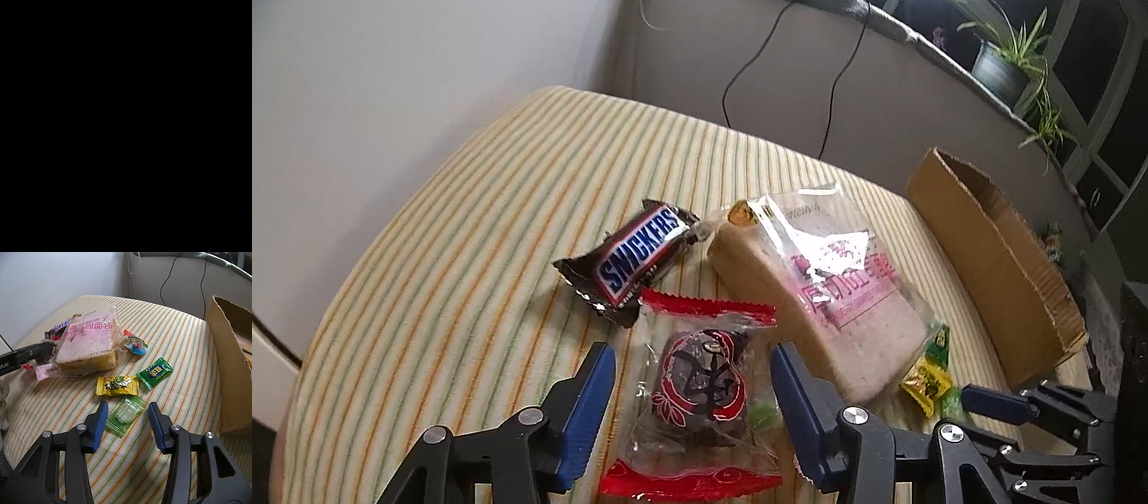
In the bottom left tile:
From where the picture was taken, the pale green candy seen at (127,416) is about 118 millimeters away.
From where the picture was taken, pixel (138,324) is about 198 millimeters away.
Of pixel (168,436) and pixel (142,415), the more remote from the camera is pixel (142,415).
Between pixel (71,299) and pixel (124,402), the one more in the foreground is pixel (124,402).
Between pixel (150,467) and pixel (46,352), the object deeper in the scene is pixel (46,352).
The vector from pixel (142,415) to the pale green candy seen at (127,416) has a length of 16 millimeters.
